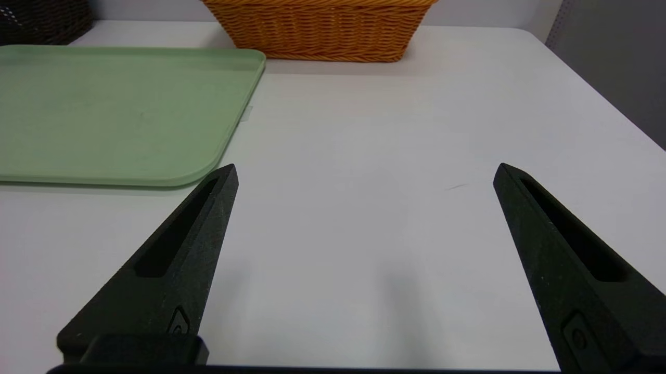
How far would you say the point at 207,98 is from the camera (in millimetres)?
372

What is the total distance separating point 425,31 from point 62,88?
508 millimetres

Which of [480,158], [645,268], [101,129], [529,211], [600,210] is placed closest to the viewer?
[529,211]

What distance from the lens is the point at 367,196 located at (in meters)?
0.26

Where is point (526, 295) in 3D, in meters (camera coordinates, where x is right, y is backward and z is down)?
(0.114, -0.200, 0.063)

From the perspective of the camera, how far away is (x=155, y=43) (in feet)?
1.64

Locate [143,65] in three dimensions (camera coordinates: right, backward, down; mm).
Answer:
(-250, -435, -162)

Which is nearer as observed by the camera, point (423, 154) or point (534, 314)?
point (534, 314)

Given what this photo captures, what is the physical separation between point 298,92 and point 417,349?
0.984ft

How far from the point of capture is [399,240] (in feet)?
0.76

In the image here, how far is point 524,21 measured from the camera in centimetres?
55.4

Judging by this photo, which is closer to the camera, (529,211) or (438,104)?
(529,211)

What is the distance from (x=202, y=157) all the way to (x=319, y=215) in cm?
12.5

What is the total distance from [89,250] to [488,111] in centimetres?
37.5

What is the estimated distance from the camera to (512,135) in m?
0.33

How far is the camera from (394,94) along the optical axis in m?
0.39

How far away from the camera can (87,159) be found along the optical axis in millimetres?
294

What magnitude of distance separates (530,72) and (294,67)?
30.4 centimetres

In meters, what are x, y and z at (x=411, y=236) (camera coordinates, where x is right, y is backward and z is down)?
(0.053, -0.233, 0.033)

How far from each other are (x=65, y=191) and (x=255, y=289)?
18.6 centimetres

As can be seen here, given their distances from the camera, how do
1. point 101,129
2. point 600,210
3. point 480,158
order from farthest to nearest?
point 101,129 → point 480,158 → point 600,210

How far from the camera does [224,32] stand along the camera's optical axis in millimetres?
532

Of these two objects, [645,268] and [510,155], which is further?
[510,155]
